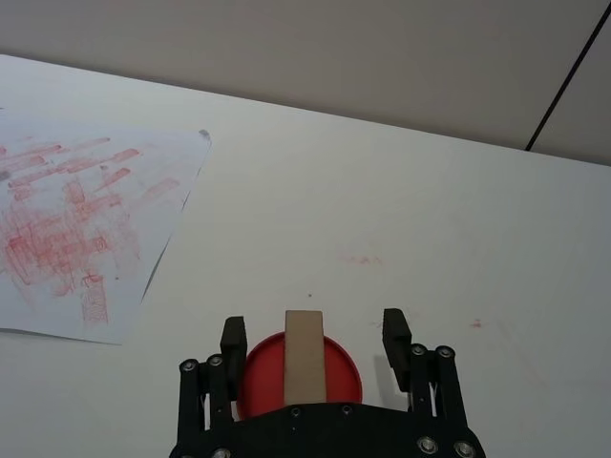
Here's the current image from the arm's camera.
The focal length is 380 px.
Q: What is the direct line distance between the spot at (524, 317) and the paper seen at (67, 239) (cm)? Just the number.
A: 30.9
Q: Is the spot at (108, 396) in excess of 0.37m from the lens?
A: no
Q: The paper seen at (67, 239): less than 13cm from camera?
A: no
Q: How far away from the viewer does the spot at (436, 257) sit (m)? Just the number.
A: 0.273
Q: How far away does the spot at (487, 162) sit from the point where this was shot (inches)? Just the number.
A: 14.0
